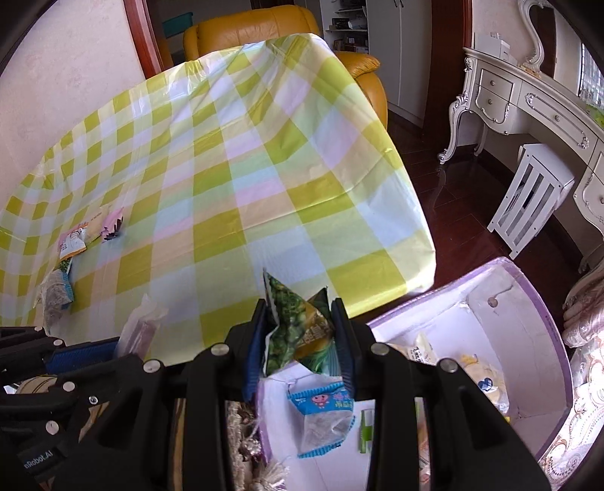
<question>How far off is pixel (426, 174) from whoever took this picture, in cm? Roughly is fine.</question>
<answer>119 cm.</answer>
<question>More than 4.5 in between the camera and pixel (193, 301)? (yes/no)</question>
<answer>Yes.</answer>
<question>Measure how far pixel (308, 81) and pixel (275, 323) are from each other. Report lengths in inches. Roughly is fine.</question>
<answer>12 in.</answer>
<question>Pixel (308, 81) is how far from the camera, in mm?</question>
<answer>251 mm.</answer>
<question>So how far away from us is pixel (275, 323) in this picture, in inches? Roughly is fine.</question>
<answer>4 in.</answer>
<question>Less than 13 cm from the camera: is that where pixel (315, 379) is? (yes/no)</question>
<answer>No.</answer>
